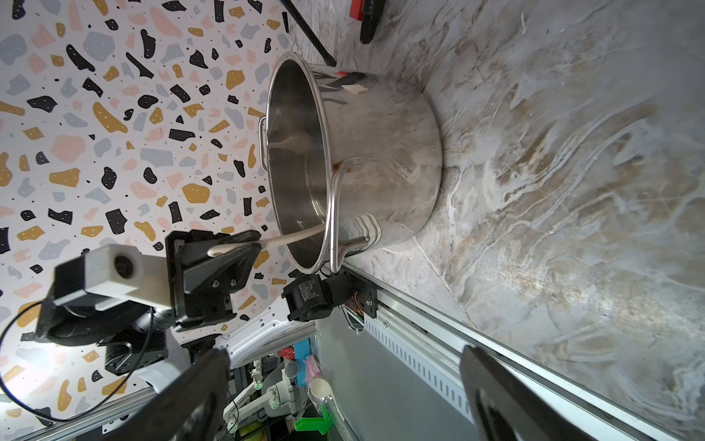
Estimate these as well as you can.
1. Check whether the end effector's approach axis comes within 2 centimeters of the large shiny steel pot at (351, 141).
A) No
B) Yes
A)
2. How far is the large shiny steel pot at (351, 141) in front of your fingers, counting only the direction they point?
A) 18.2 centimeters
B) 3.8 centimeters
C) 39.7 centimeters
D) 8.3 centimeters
A)
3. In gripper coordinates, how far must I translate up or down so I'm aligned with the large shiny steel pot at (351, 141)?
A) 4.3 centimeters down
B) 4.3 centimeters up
B)
